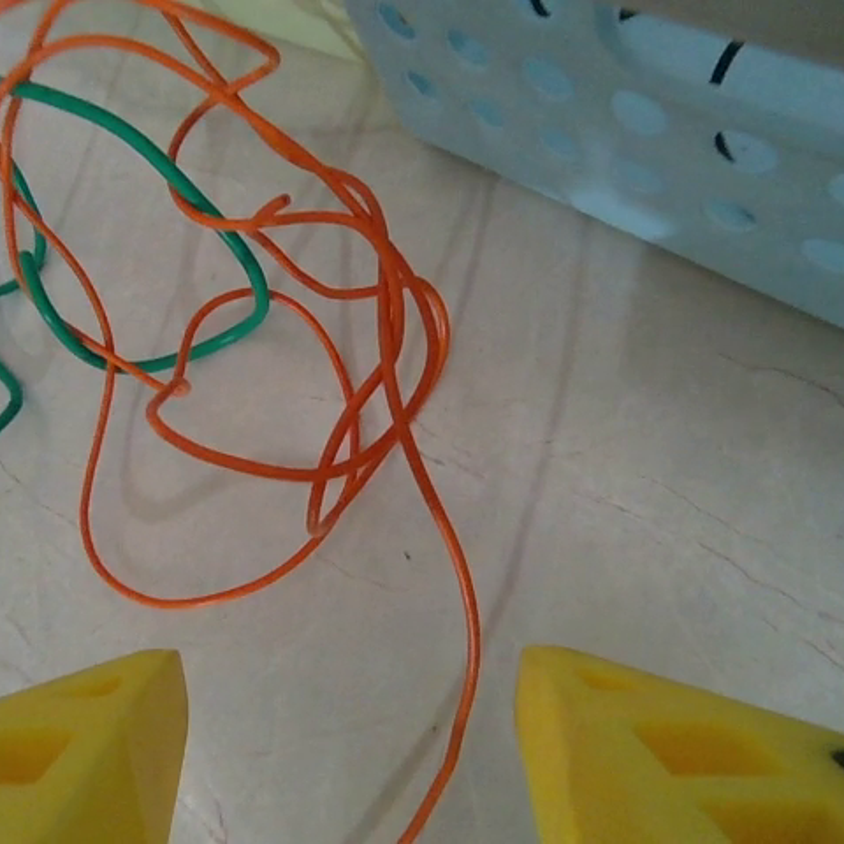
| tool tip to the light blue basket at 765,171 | 84 millimeters |
